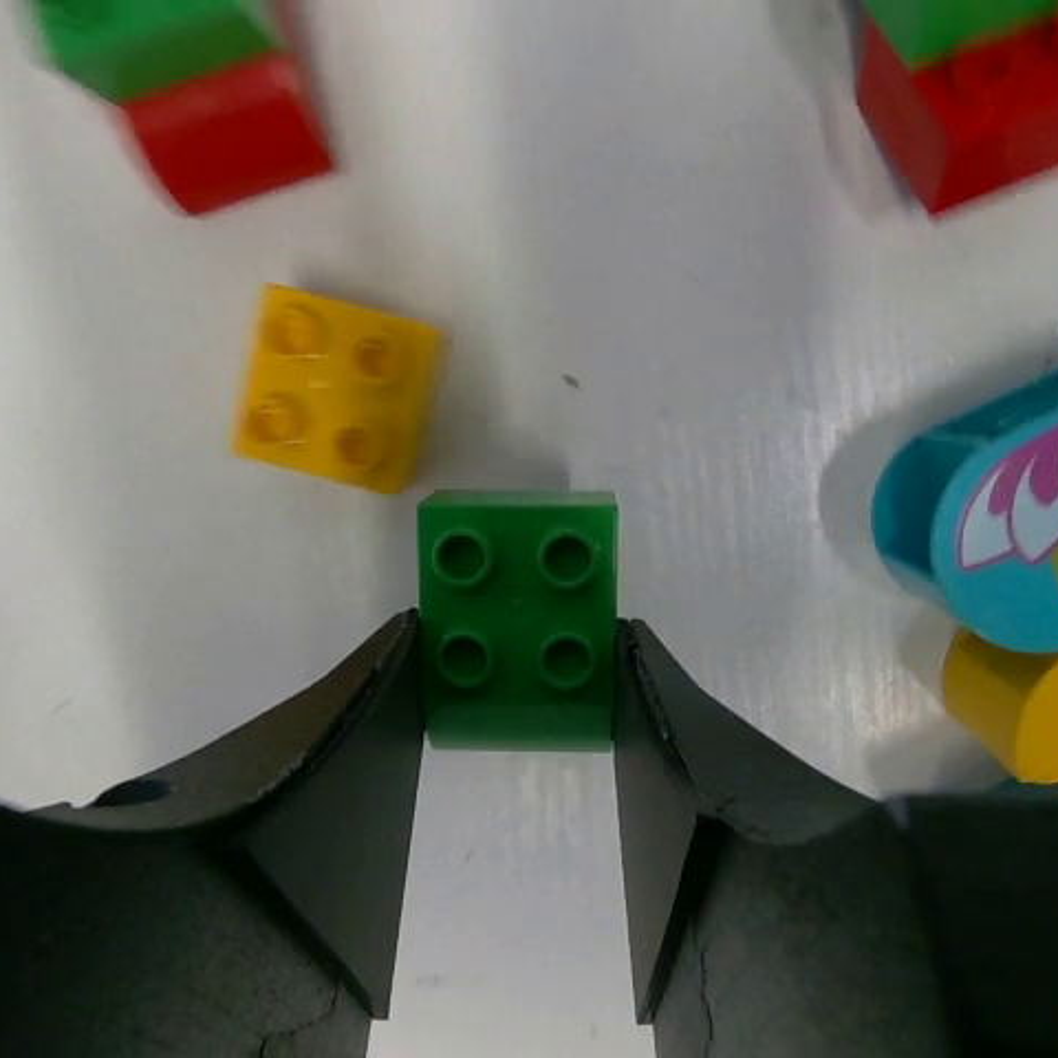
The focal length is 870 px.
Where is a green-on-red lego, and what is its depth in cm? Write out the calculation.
Position in the image: (516, 563)
Edge pixels: (517, 492), (517, 748)
Span in pixels = 748 - 492 = 256 px
Actual span ≈ 4.2 cm
Distance = focal length * actual span / span in pixels = 870 * 4.2 / 256 = 14.3 cm
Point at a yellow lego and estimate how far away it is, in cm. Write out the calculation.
Position in the image: (344, 375)
Edge pixels: (251, 368), (428, 414)
Span in pixels = sqrt((428 - 251)^2 + (414 - 368)^2) = 183 px
Actual span ≈ 3.2 cm
Distance = focal length * actual span / span in pixels = 870 * 3.2 / 183 = 15.2 cm
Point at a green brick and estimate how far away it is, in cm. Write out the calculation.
Position in the image: (128, 49)
Edge pixels: (49, 51), (274, 51)
Span in pixels = 274 - 49 = 225 px
Actual span ≈ 3.3 cm
Distance = focal length * actual span / span in pixels = 870 * 3.3 / 225 = 12.8 cm
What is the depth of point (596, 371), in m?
0.170
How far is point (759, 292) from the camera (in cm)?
16.6
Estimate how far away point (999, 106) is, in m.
0.132
